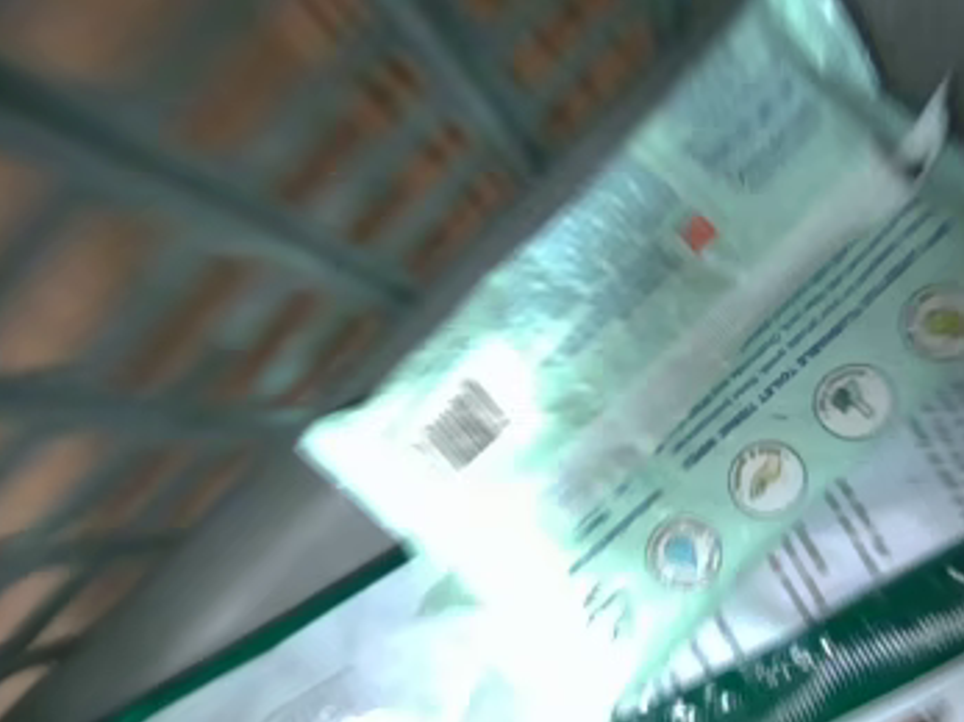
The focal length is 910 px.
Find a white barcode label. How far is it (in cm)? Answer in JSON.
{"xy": [462, 434], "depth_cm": 17.9}
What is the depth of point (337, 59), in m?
0.105
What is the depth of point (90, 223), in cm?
9.9
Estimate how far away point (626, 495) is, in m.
0.177
